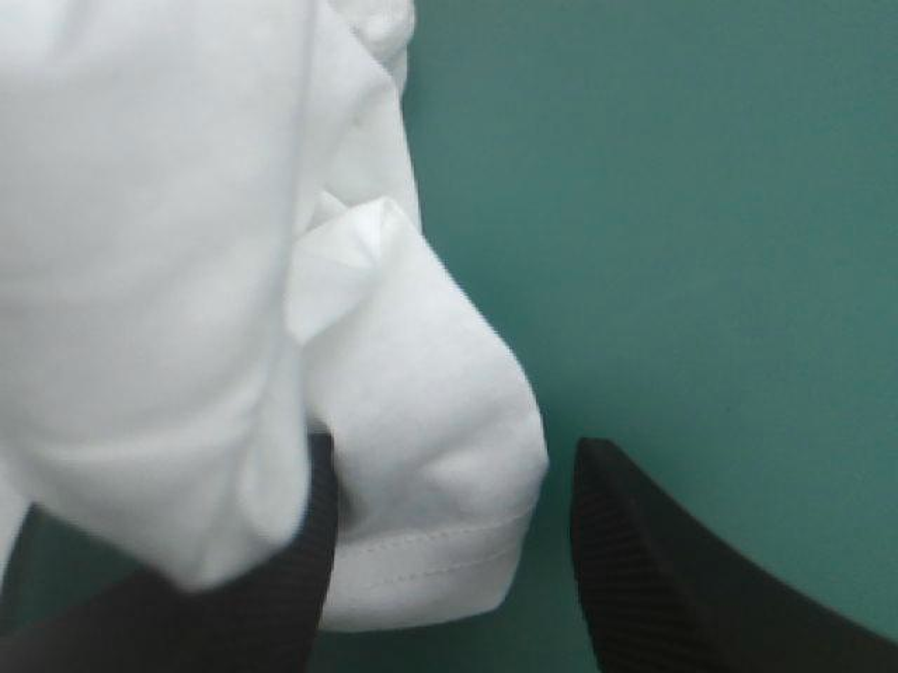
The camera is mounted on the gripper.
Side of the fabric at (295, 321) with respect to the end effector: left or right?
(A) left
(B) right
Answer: A
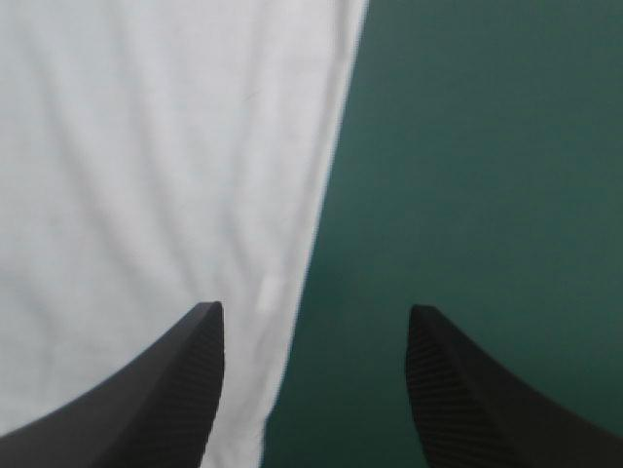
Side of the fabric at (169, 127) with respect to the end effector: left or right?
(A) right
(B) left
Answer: B
